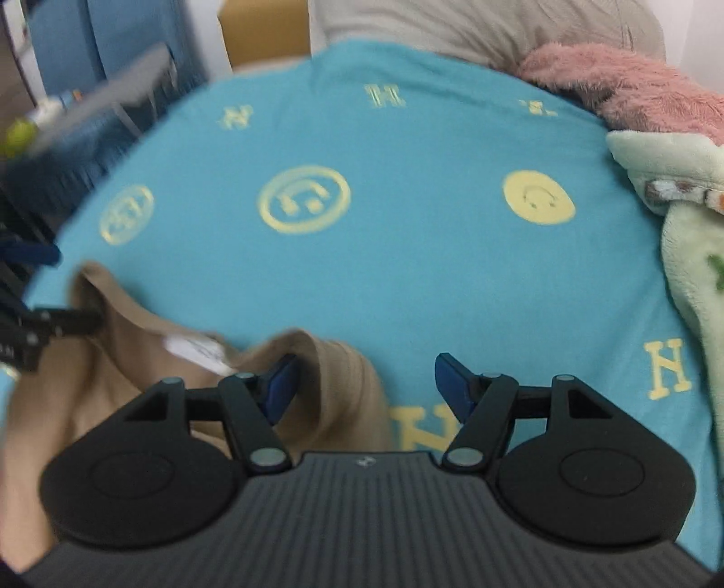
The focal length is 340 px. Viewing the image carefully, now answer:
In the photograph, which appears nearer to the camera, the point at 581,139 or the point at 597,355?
the point at 597,355

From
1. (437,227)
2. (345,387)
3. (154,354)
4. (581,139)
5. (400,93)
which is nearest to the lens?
(345,387)

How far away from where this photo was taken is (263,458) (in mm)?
55

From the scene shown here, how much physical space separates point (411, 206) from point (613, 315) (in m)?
0.167

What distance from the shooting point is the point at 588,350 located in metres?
0.170

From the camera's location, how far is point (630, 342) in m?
0.171

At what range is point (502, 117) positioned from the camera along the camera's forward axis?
0.324 metres

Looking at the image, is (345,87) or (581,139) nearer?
(581,139)

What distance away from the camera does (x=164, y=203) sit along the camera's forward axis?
27.6 centimetres

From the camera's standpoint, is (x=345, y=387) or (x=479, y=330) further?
(x=479, y=330)

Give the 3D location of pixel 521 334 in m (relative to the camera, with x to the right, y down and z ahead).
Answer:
(0.090, 0.031, 0.182)

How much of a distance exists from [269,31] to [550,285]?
0.651 metres

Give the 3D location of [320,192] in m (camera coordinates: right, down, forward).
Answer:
(-0.037, -0.070, 0.257)

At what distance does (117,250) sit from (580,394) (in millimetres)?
341

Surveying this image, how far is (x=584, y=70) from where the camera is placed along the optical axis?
0.986ft

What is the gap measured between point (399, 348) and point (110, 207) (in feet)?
1.124

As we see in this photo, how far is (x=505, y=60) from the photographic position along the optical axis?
403 millimetres

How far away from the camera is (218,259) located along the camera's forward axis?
0.227 m

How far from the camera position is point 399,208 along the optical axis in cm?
24.4

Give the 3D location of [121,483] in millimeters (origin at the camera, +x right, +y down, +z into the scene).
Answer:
(-44, 36, 39)

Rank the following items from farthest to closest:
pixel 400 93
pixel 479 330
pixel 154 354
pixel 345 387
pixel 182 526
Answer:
pixel 400 93
pixel 479 330
pixel 154 354
pixel 345 387
pixel 182 526

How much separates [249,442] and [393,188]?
228 millimetres

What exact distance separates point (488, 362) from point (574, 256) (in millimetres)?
111
